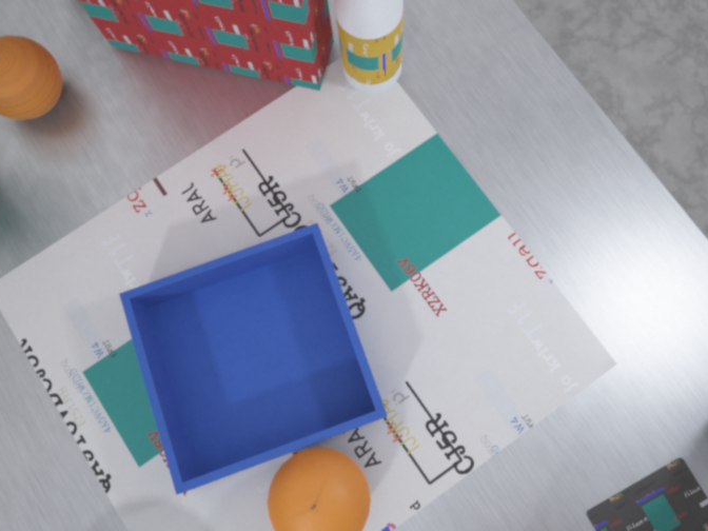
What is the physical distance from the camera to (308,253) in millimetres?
565

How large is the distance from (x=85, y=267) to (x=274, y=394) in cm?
19.1

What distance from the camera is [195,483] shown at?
489 mm

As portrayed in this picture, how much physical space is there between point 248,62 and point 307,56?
6.4 centimetres

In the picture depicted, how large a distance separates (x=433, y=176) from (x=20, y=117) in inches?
13.67

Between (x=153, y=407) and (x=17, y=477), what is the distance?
139 millimetres

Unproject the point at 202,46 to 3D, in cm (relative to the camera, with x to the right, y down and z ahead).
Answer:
(-12.5, -18.1, 57.4)

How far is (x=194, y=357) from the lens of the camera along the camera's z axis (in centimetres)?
55.1

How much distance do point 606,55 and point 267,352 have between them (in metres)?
1.065

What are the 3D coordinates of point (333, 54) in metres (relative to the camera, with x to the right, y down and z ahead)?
(-0.018, -0.186, 0.608)

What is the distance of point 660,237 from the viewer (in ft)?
1.826

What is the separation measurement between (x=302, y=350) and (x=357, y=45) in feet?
0.786

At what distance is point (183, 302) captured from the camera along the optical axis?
562 mm

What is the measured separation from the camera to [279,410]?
21.21 inches

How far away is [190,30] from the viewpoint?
0.551 metres

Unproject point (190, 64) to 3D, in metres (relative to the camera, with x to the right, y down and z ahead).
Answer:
(-0.145, -0.177, 0.613)

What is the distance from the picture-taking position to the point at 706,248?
553mm

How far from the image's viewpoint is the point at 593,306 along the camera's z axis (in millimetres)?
547
